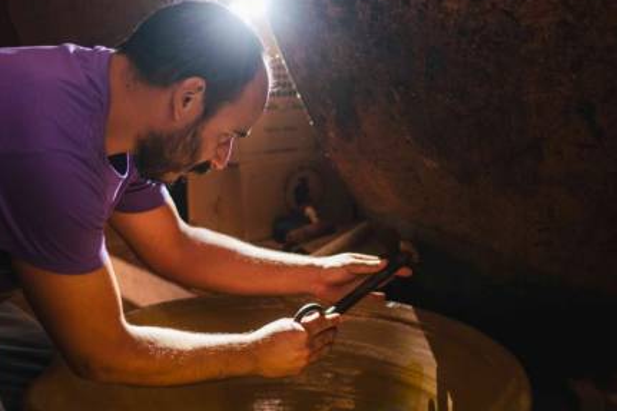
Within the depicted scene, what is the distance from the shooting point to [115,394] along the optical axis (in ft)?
5.52

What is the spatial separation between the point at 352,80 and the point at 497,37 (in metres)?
0.34

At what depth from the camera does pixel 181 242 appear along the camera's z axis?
76.1 inches

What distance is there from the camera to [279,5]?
6.07 feet

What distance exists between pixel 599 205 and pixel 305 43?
69 centimetres

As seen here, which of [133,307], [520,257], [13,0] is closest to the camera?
[520,257]

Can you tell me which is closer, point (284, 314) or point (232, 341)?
point (232, 341)

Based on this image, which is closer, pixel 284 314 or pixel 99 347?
pixel 99 347

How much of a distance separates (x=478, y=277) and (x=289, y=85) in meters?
1.72

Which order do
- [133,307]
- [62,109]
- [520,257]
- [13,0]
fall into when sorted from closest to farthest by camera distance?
[62,109], [520,257], [133,307], [13,0]

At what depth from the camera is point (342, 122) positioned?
1.86 metres

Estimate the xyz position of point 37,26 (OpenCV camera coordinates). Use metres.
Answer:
(-0.96, -0.64, 3.05)

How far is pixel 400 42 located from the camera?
5.39ft

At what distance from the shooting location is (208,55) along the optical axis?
1.50m

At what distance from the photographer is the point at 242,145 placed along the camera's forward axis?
3.20 meters

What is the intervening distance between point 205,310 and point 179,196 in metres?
1.39

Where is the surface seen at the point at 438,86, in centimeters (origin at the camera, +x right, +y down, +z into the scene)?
(25, -23, 163)

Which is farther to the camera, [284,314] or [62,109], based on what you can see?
[284,314]

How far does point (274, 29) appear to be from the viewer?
6.32 ft

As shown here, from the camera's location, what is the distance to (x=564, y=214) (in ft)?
5.35

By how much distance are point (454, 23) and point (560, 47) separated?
0.20 m

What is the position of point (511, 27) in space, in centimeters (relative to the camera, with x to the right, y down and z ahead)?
(36, -32, 152)

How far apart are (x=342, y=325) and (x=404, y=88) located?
1.78 feet
